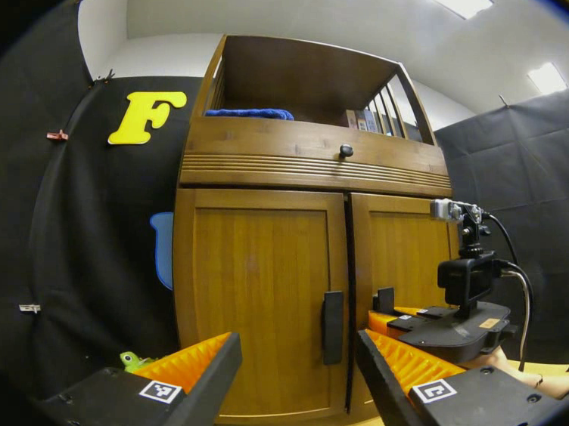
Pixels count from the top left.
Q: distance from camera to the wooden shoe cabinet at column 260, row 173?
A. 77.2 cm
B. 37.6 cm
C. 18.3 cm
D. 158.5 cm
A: B
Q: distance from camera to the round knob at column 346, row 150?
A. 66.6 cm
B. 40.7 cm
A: B
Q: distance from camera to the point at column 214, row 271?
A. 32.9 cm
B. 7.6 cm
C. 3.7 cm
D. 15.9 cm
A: A
